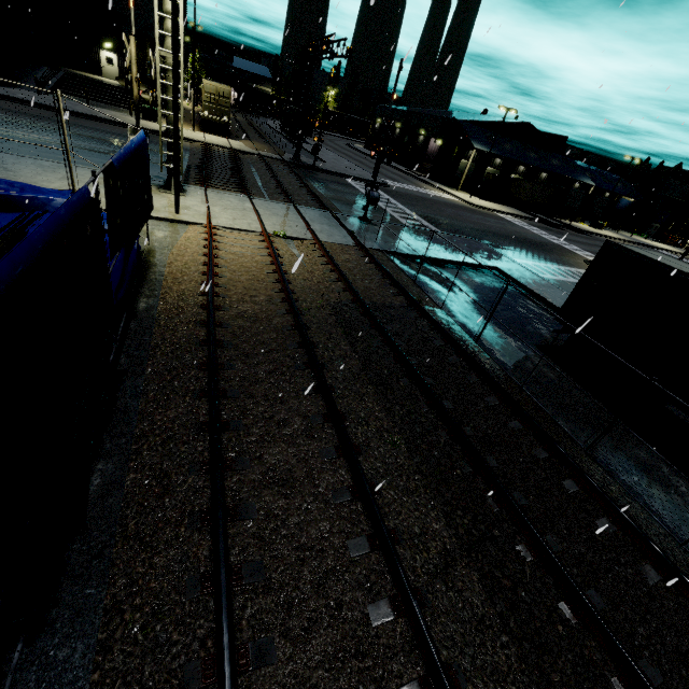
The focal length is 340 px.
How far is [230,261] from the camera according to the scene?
11.0 metres

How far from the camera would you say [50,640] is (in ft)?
10.9

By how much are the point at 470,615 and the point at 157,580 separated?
12.4ft

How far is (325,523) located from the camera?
4762 mm

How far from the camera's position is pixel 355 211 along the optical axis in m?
22.5

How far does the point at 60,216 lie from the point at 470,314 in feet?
41.4

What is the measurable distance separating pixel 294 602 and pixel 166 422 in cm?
325

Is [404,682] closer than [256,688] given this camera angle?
No

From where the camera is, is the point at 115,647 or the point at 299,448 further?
the point at 299,448

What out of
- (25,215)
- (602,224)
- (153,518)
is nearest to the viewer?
(153,518)

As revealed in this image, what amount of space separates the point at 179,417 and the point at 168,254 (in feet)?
22.6

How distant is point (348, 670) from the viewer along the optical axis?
3564 millimetres

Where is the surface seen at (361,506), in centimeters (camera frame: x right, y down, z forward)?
(25, 240, 509)

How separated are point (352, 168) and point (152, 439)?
40.0m

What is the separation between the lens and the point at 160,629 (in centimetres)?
348

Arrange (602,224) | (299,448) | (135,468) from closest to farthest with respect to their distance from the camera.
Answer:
(135,468), (299,448), (602,224)

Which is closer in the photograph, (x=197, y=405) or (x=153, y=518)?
(x=153, y=518)

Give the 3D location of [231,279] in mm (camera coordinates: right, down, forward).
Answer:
(-3250, -1882, 9953)

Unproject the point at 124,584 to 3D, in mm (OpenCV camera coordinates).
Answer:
(-2398, 2609, 3752)

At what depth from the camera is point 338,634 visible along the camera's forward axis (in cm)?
379

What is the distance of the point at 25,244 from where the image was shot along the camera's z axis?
2.99 m

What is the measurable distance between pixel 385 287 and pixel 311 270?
272 centimetres

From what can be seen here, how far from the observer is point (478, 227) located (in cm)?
2923
